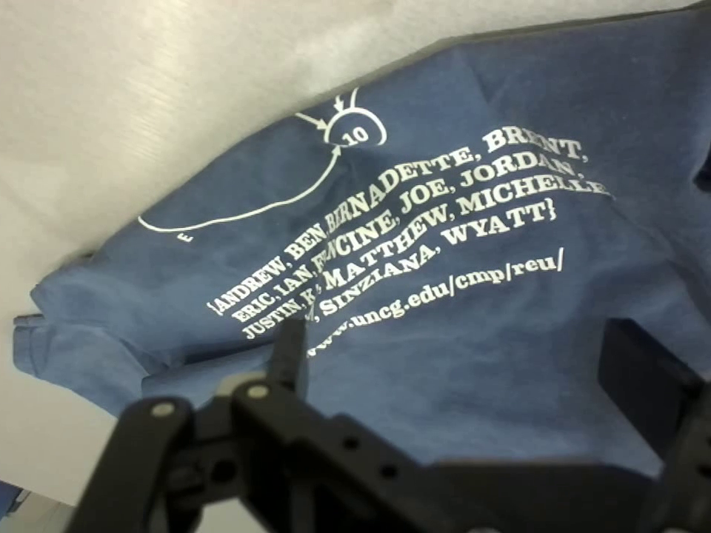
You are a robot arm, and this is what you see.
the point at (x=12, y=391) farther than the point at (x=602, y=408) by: 16.2 centimetres
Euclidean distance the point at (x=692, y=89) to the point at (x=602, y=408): 20.4 centimetres
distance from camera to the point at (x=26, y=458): 58.1 centimetres
